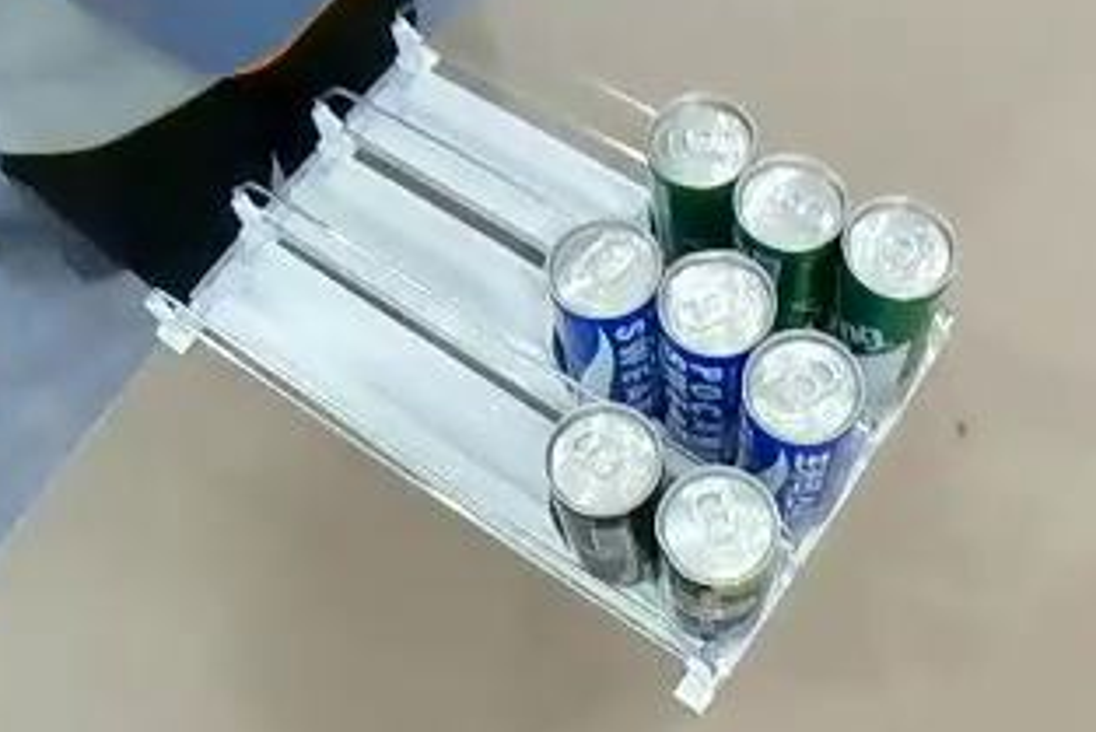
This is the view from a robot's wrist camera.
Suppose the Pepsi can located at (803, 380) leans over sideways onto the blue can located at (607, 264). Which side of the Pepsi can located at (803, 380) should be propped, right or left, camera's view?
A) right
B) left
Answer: B
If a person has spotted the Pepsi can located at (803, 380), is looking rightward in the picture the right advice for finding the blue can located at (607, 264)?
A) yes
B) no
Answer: B
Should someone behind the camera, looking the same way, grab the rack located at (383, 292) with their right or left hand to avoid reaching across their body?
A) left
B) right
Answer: A
